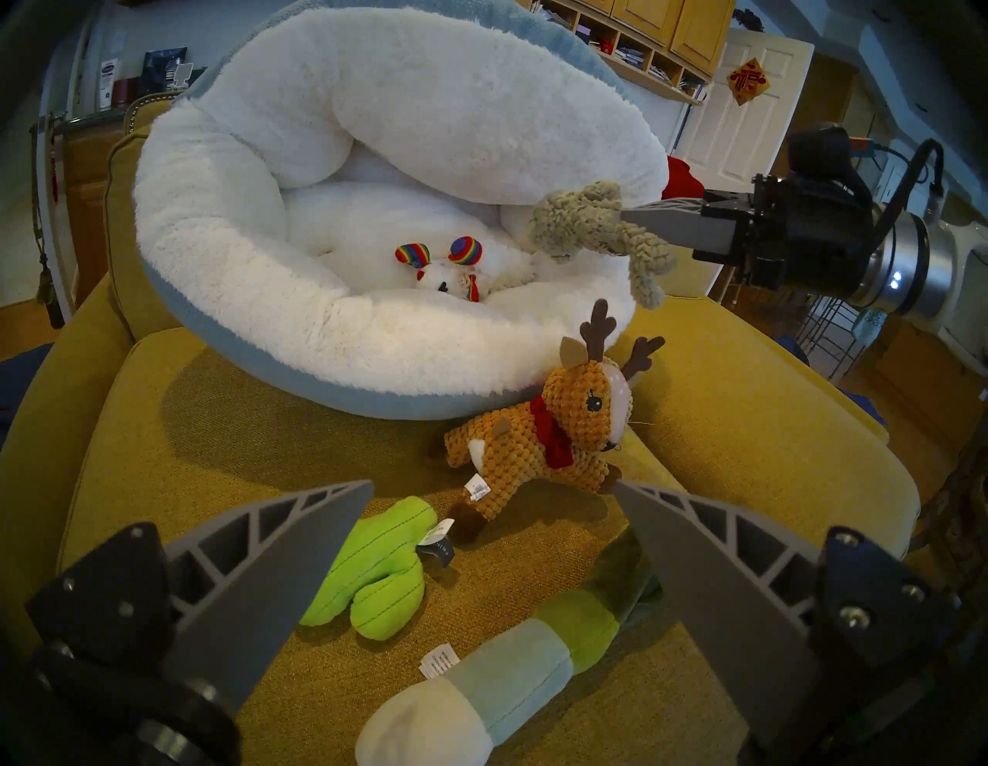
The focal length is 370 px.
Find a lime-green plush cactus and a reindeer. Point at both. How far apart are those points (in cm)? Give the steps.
Lime-green plush cactus: pixel (375, 573), depth ≈ 21.0 cm
Reindeer: pixel (554, 437), depth ≈ 27.9 cm
Difference across the image ≈ 13.5 cm
Depth difference = 27.9 - 21.0 = 6.9 cm
Total distance = √(difference across the image² + depth difference²) = √(13.5² + 6.9²) = 15.2 cm
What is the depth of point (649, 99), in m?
2.126
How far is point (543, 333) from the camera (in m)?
0.321
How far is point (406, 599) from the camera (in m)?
0.209
